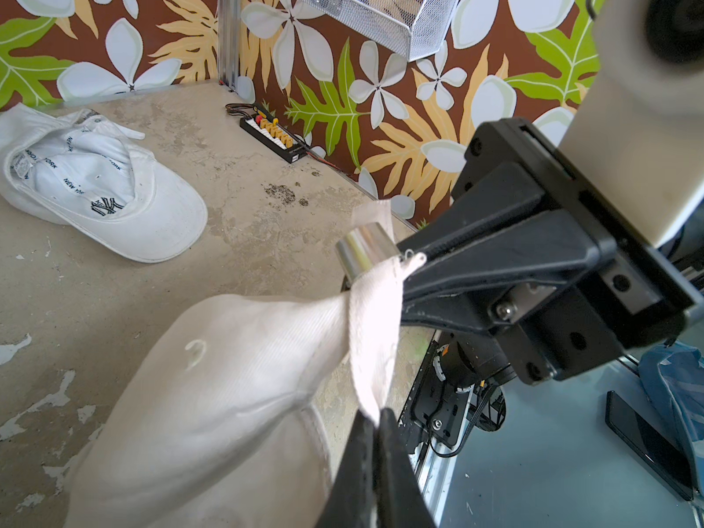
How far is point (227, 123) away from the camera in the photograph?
64.8 cm

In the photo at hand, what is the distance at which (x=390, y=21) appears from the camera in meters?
0.396

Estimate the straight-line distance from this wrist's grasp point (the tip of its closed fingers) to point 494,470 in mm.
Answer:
416

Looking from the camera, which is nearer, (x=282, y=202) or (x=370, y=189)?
(x=282, y=202)

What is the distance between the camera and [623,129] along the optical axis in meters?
0.087

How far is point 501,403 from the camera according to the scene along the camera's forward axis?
459mm

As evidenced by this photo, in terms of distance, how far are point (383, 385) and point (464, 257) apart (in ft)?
0.152

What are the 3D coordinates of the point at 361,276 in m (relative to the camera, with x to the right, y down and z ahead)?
(0.004, 0.004, 0.095)

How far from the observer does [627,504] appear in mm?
423

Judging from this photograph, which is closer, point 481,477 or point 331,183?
point 481,477

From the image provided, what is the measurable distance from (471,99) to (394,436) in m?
0.577

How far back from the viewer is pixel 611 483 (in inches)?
17.12

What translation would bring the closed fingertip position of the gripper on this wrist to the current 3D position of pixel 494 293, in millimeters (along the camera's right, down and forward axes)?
(51, -38, 24)

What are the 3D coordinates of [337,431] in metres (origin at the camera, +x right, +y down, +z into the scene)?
(-0.016, 0.192, 0.367)

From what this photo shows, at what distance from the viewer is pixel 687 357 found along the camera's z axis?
56.1 cm

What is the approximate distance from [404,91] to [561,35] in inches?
10.39

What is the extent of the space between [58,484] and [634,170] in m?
0.442

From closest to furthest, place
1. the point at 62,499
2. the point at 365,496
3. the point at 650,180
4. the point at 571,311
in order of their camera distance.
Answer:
the point at 365,496 → the point at 650,180 → the point at 571,311 → the point at 62,499

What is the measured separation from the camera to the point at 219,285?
1.408 ft

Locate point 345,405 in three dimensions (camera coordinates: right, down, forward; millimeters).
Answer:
(-7, 171, 387)

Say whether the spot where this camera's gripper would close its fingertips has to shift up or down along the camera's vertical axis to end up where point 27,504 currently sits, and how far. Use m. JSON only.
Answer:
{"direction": "down", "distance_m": 0.134}

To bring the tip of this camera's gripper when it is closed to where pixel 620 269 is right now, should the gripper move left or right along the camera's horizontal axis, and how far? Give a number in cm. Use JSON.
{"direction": "right", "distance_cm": 8.6}

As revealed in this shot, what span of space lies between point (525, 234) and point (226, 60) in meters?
0.877

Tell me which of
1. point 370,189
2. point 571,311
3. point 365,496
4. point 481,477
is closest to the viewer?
point 365,496

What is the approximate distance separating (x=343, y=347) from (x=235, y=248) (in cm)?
42.2

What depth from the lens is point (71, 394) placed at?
316 mm

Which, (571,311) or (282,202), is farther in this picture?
(282,202)
